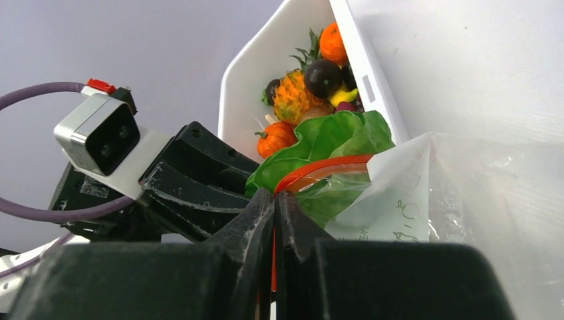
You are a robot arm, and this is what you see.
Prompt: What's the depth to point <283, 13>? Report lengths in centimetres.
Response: 52.9

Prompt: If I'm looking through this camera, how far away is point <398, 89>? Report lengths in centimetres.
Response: 44.3

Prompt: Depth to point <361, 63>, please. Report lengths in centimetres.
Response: 31.4

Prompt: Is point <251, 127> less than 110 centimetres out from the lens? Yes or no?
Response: yes

